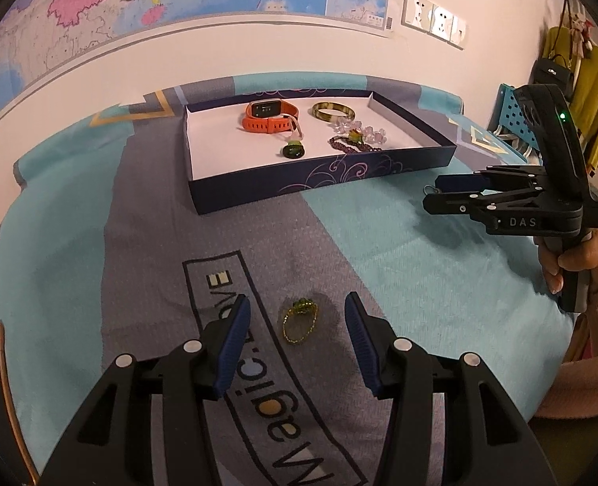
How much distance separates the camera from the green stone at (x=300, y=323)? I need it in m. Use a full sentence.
Looking through the camera, the green stone at (x=300, y=323) is about 0.129 m away.

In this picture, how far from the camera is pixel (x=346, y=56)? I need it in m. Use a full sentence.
Pixel (x=346, y=56) lies at roughly 0.347 m from the camera.

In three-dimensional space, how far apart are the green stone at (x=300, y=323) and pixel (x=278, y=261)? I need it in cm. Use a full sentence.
Measured in 3D, the distance from the green stone at (x=300, y=323) to pixel (x=278, y=261) is 4.3 cm.

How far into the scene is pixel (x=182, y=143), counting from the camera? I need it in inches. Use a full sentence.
The depth of pixel (x=182, y=143) is 9.4 in.

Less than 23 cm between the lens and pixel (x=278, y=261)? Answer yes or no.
Yes.

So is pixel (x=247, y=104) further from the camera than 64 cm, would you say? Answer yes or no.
No.

